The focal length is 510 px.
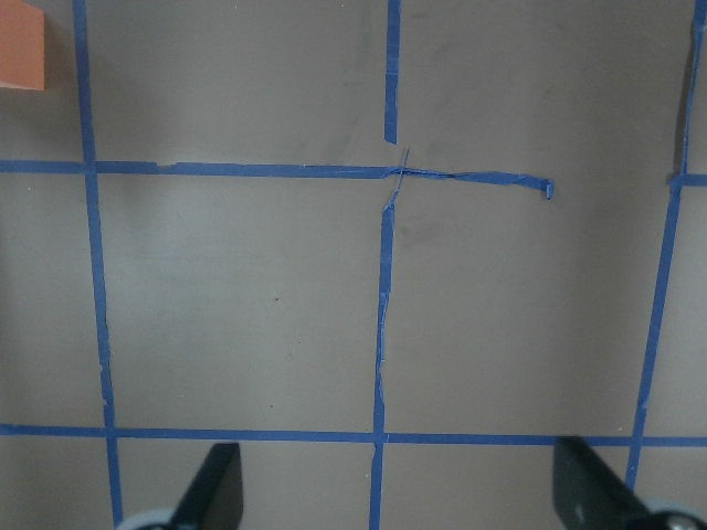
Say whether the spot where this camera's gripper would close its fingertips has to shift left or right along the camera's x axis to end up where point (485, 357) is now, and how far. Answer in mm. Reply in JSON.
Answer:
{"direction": "right", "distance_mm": 102}

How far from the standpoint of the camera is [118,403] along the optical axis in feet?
1.492

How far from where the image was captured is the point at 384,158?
1.361ft

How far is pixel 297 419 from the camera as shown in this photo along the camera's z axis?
459 mm

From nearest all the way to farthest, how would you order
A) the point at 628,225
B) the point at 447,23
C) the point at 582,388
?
the point at 447,23 < the point at 628,225 < the point at 582,388

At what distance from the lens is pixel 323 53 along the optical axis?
1.308 feet

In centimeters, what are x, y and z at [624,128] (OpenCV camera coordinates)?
(21.6, -11.1, 41.1)

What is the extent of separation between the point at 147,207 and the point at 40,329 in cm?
14.6

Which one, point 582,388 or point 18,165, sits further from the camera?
point 582,388

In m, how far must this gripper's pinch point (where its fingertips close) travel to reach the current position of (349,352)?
0.288

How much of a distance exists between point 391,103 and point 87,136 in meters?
0.244

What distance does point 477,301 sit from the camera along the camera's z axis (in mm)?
439

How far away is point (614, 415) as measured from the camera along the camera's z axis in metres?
0.461

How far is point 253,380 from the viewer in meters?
0.452

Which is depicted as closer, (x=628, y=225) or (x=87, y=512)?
(x=628, y=225)

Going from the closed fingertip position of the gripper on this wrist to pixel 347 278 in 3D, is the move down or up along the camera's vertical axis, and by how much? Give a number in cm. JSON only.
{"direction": "up", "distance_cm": 4.8}

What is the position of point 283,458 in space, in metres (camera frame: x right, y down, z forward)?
(-0.065, 0.174, 0.466)

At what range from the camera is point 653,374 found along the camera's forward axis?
453mm

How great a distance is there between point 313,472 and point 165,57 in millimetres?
374

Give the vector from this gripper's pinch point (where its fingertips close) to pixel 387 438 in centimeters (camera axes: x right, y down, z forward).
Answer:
(1.7, 9.8, 30.3)

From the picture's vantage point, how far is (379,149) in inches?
16.28

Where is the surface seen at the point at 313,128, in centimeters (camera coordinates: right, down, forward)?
(-3.3, -11.1, 41.0)

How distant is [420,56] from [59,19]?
281 mm

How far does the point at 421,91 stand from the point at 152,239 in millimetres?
250

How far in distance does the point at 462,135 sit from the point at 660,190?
171 millimetres

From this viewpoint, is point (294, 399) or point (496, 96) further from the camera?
point (294, 399)

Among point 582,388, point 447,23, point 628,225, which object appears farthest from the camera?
point 582,388
